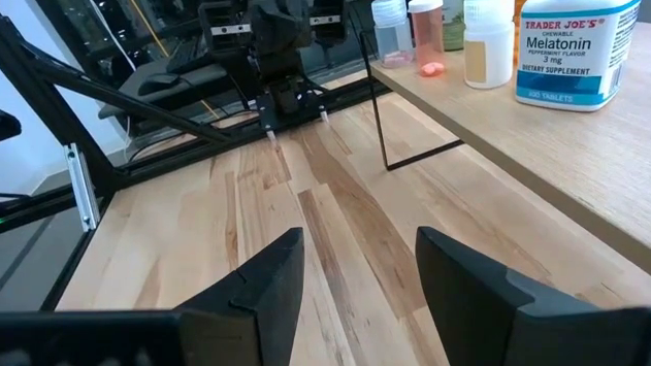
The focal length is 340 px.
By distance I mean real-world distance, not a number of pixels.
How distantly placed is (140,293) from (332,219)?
0.239 m

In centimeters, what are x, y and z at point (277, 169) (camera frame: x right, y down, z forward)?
(-7.8, -2.1, 54.3)

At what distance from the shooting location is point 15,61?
503mm

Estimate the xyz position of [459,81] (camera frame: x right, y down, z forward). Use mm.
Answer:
(111, -83, 273)

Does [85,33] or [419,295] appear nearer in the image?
[419,295]

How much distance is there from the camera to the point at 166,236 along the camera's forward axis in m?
0.472

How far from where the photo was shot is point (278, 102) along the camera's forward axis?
650 millimetres

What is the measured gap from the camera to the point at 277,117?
2.172 ft

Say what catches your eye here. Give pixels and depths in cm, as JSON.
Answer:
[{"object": "white melatonin bottle", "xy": [570, 48], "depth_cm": 17.8}]

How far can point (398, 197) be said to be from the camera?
407mm

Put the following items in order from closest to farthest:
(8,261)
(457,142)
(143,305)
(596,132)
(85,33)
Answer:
(596,132), (143,305), (457,142), (8,261), (85,33)

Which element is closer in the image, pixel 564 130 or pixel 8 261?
pixel 564 130

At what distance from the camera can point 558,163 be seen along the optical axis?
165mm

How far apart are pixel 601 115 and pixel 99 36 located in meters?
4.055

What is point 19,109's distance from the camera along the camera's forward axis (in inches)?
105.68

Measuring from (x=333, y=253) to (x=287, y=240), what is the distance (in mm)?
273

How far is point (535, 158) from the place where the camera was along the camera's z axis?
6.80 inches
